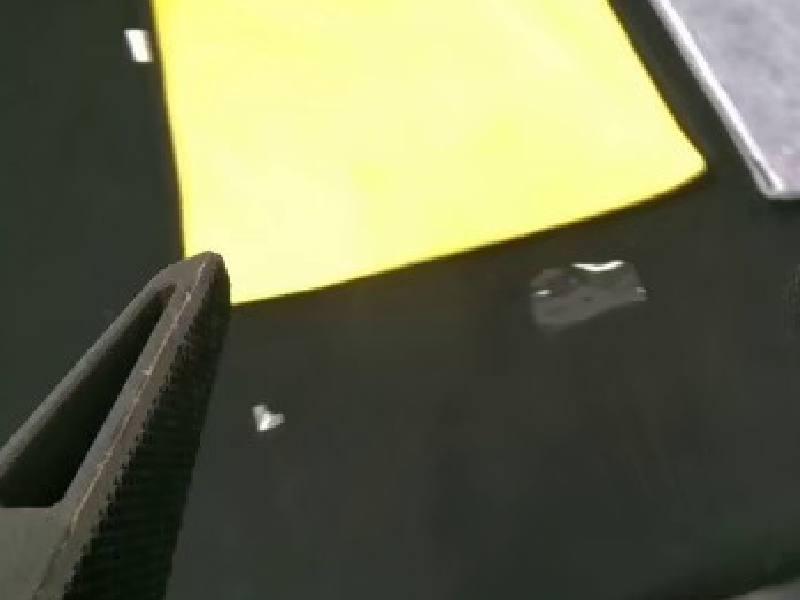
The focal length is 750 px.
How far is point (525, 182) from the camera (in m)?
0.415
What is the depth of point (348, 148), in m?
0.428
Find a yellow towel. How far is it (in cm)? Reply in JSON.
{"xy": [417, 109], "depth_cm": 43.7}
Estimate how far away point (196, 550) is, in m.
0.347
